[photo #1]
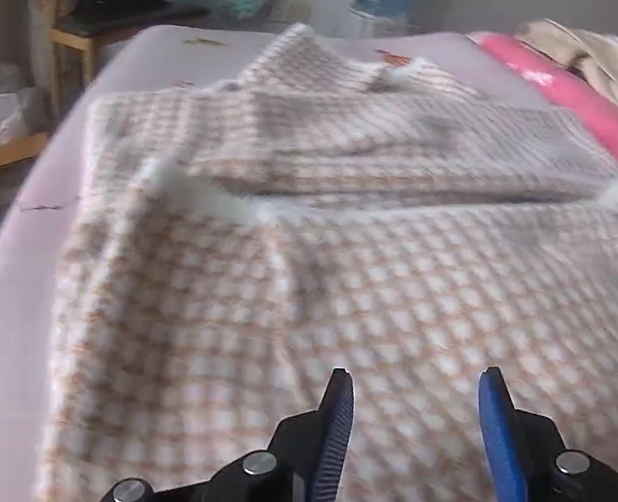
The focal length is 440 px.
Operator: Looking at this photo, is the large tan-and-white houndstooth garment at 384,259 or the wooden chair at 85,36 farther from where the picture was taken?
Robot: The wooden chair.
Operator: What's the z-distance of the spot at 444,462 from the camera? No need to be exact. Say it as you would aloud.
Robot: One hundred thirty-five millimetres.
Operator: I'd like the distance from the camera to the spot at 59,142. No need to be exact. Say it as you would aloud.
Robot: Three hundred twenty-three millimetres.
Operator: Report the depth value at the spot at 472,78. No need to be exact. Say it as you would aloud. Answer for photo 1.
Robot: Five hundred fifty-four millimetres.
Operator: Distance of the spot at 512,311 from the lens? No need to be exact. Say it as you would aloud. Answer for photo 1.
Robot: One hundred eighty millimetres.
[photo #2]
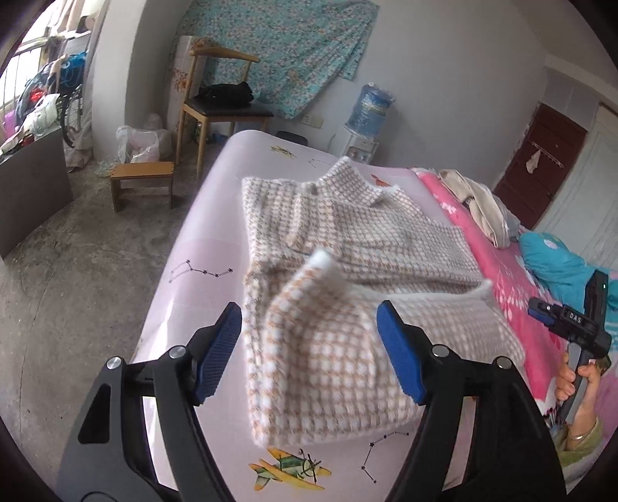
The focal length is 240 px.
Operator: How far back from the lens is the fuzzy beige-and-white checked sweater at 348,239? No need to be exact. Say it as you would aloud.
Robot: Three hundred eighteen millimetres.
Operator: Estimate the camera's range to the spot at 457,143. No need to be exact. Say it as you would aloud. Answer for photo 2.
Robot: One thousand nine hundred eight millimetres.
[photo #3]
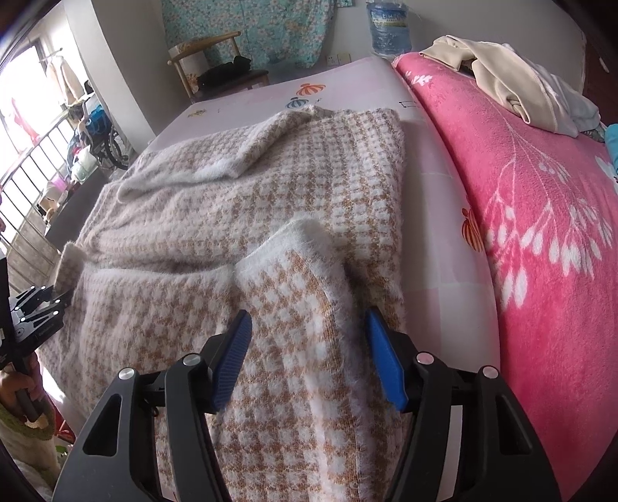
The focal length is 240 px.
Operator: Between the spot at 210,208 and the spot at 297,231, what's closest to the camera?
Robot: The spot at 297,231.
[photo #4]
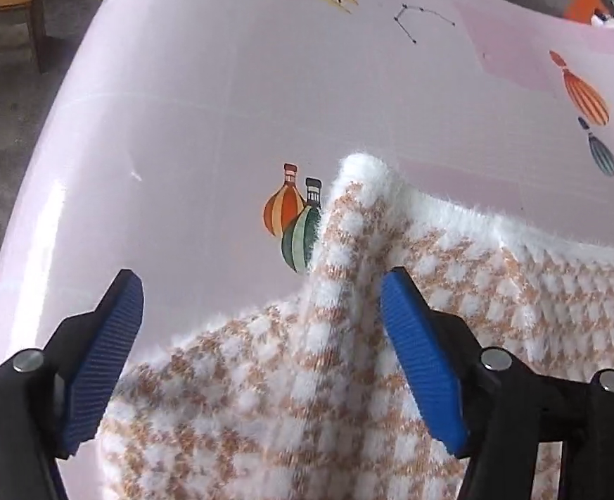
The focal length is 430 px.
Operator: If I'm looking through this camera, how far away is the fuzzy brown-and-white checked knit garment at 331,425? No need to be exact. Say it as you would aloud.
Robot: One hundred thirty-three millimetres.
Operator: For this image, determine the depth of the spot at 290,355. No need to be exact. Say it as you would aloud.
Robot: One hundred forty-one millimetres.
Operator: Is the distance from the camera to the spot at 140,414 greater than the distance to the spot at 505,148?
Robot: No.
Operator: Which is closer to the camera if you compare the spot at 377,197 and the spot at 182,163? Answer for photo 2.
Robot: The spot at 377,197.
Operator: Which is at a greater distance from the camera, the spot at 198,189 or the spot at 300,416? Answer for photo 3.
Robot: The spot at 198,189.
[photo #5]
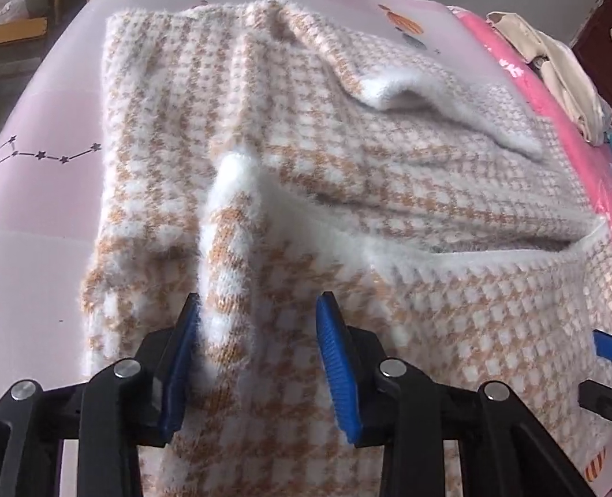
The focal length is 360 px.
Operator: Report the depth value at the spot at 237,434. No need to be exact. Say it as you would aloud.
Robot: Ninety-seven millimetres.
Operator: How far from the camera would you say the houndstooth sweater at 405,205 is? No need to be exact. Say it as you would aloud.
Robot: One hundred seventy millimetres.
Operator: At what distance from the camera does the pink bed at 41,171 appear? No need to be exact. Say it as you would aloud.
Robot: One hundred thirty millimetres.
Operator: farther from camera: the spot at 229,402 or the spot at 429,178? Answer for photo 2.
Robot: The spot at 429,178.
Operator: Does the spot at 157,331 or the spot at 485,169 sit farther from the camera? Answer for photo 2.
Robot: The spot at 485,169.
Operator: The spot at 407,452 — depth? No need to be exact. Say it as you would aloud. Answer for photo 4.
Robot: One hundred forty millimetres.
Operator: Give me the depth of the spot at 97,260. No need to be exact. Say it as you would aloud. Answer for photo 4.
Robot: One hundred fifty-two millimetres.
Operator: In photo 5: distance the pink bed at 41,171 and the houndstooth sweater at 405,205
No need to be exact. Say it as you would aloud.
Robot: One hundred seventy-seven millimetres.
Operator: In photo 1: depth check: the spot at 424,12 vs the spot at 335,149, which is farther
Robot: The spot at 424,12.
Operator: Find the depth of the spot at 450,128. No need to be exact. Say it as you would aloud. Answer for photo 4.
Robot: Two hundred forty-seven millimetres.
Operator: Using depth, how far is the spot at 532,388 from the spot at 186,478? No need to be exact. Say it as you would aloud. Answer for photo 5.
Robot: One hundred fifty-eight millimetres.
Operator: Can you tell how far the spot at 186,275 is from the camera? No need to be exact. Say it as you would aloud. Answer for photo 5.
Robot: One hundred twenty-one millimetres.
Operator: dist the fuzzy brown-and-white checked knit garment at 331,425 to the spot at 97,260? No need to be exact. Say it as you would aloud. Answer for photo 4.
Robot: One hundred four millimetres.
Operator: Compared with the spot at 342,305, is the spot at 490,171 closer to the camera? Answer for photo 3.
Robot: No.
